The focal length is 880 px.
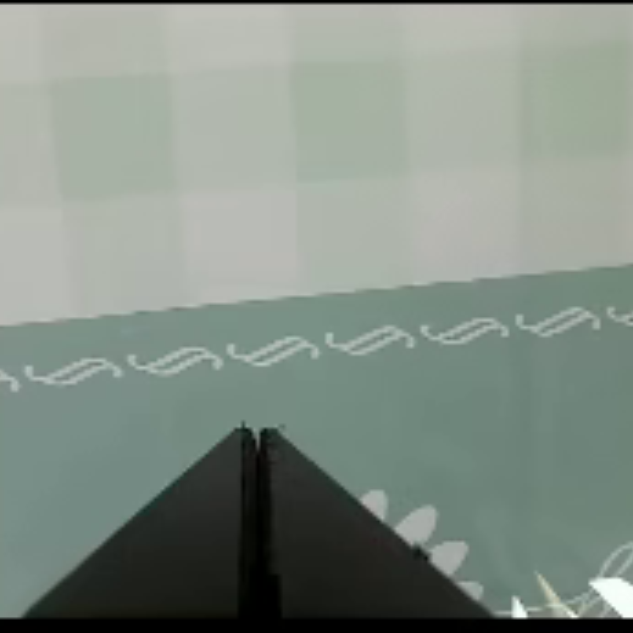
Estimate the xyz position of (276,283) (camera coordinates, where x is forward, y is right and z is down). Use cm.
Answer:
(30.8, -1.4, -1.2)

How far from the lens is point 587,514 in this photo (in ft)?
1.128

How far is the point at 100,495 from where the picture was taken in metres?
0.311

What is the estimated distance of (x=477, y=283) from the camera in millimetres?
321

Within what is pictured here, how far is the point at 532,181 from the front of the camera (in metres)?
0.316

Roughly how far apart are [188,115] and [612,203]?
6.08 inches

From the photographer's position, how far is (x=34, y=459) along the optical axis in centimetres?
30.5

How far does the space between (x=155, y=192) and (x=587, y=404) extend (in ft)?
0.583

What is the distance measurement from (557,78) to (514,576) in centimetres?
18.6

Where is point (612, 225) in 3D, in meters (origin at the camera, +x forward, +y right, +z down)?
(0.325, 0.107, -0.033)

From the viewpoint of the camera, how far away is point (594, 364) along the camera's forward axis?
0.333 m

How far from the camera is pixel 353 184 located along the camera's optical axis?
12.04 inches

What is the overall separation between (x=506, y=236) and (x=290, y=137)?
0.085 metres

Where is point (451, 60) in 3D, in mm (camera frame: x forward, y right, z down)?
(303, 46, -87)

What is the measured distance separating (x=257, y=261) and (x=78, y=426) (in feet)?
0.282

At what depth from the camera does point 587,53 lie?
0.310 meters

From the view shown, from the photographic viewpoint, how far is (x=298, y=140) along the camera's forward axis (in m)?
0.300

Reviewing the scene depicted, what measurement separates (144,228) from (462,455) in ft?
0.471
